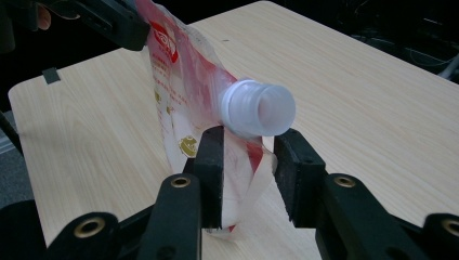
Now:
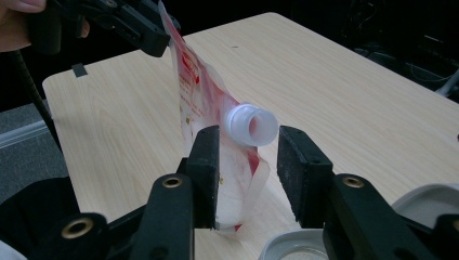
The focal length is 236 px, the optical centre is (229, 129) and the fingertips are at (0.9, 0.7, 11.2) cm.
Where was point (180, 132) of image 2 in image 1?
[160, 134]
